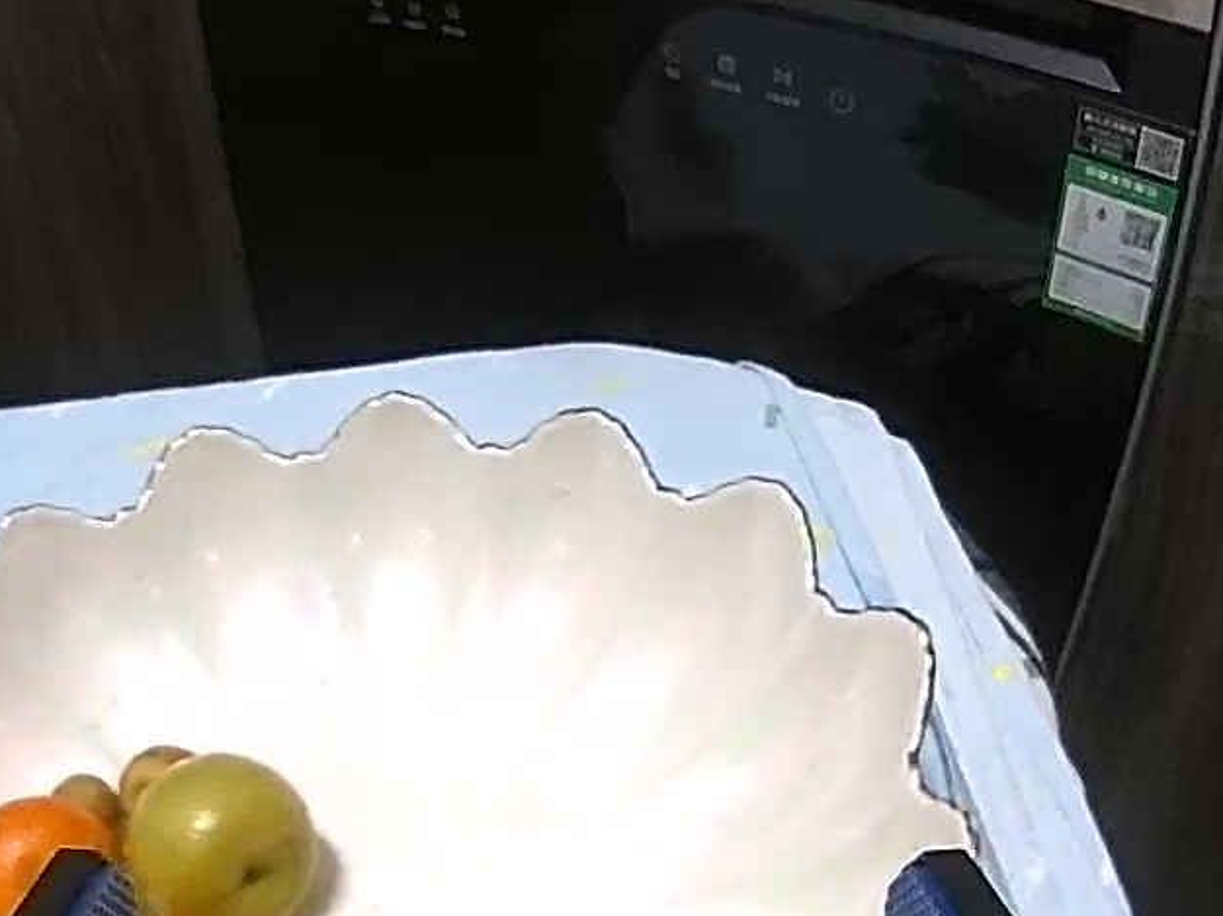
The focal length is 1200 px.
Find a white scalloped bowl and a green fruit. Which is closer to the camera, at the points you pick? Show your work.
White scalloped bowl: at (585, 733), depth: about 33.2 cm
Green fruit: at (215, 838), depth: about 26.9 cm
Depths: 26.9 < 33.2
Closer to the camera: green fruit
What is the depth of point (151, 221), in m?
0.78
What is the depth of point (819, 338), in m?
0.51
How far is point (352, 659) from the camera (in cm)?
36.3
